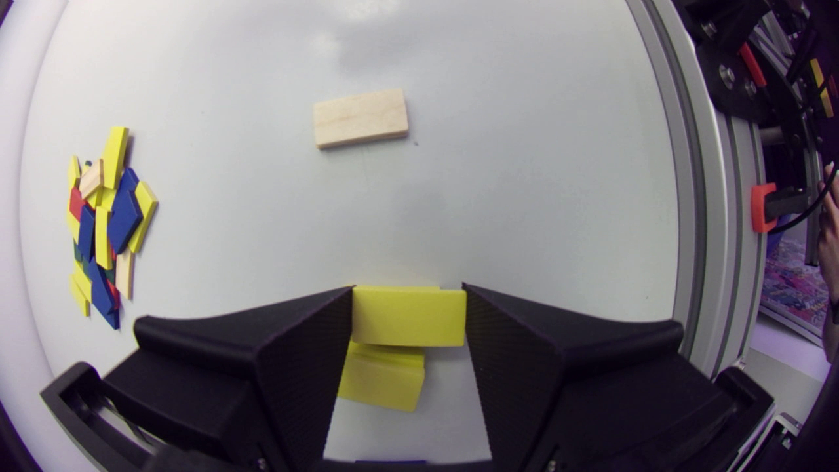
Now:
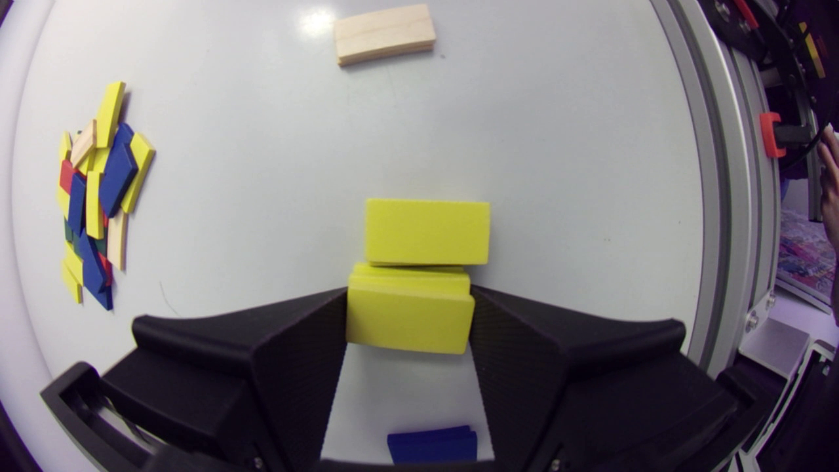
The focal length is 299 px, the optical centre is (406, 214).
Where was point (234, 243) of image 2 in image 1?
[229, 296]
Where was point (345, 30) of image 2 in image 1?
[323, 115]
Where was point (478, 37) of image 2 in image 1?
[453, 122]
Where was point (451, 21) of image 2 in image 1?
[428, 104]
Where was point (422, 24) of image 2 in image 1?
[396, 113]
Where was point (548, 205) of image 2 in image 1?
[505, 289]
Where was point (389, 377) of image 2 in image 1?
[356, 415]
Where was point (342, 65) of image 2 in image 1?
[321, 149]
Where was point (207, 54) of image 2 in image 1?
[202, 115]
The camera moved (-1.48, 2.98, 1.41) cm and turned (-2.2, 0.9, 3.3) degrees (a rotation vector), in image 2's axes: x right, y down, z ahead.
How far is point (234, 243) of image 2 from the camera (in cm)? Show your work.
Match in image 1: (229, 296)
Lens distortion: too large to triangulate
Estimated depth ≈ 11.7 cm
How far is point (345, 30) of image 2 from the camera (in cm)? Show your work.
Match in image 1: (323, 115)
Lens distortion: too large to triangulate
Estimated depth ≈ 10.2 cm
